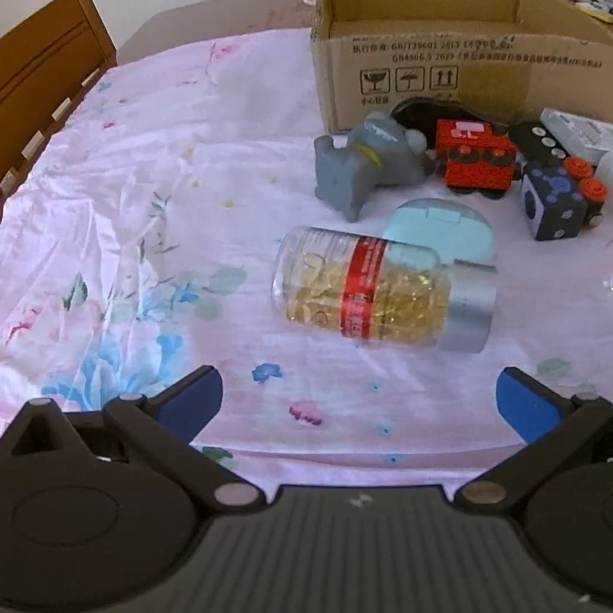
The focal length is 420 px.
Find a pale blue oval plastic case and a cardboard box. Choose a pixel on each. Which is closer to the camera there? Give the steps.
Pale blue oval plastic case: at (457, 231), depth ≈ 20.9 cm
Cardboard box: at (501, 47), depth ≈ 24.7 cm
Depths: 20.9 < 24.7
Answer: pale blue oval plastic case
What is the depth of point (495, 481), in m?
0.062
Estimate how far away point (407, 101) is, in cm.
26.0
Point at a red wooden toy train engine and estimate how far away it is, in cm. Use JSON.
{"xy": [479, 160], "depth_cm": 23.7}
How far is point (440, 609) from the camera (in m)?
0.037
